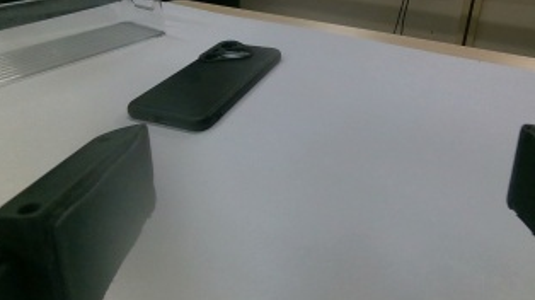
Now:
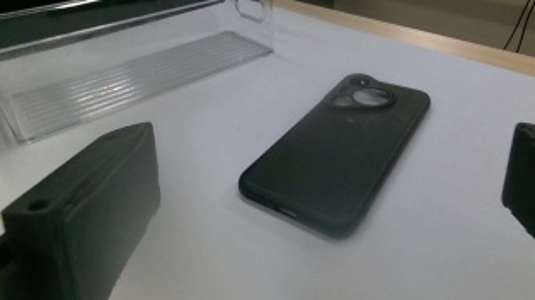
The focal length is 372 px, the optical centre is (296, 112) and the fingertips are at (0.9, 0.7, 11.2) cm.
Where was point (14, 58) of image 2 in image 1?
out of view
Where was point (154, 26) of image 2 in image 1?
[55, 19]
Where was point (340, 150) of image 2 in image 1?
[206, 83]
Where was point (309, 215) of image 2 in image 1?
[176, 118]
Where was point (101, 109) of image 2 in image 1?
[7, 81]
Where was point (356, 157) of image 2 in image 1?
[217, 85]
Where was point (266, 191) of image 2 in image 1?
[148, 110]
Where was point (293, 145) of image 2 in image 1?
[172, 83]
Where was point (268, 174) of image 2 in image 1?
[150, 100]
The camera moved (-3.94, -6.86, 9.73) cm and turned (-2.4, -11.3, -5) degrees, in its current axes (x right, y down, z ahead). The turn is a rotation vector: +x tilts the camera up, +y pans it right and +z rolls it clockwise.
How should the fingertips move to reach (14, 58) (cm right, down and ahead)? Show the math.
Match in image 1: out of view, so can't triangulate
Depth by eye ≈ 25.2 cm
Right of the camera ≈ -19.3 cm
Down from the camera ≈ -3.7 cm
From the fingertips = (right, down, depth) − fingertips = (-19.3, -3.7, 25.2) − (0.9, 0.7, 11.2) = (-20.2, -4.4, 14.0) cm
Between the fingers? no
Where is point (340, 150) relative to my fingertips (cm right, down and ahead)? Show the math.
Match in image 1: (206, 83)
Lens distortion: small
Without the rotation = (206, 83) rotated by (2.4, 11.3, 5) degrees = (284, 64)
Shift in y = 64 − 150 = -86 px
Pixels from centre = 64 − 112 = -48 px
Depth = (focal length × move down − pixels from centre × move ahead) / shift = (372 × (-6.86) − (-48) × 9.73) / (-86) = (-2551.92 − (-467.04)) / (-86) = -2084.88 / (-86) = 24.2 cm
Right of the camera = (x − centre x) × depth / focal length = (340 − 296) × 24.2 / 372 = 2.9 cm
Down from the camera = (y − centre y) × depth / focal length = (150 − 112) × 24.2 / 372 = 2.5 cm
From the fingertips = (right, down, depth) − fingertips = (2.9, 2.5, 24.2) − (0.9, 0.7, 11.2) = (2.0, 1.8, 13.0) cm
Between the fingers? no
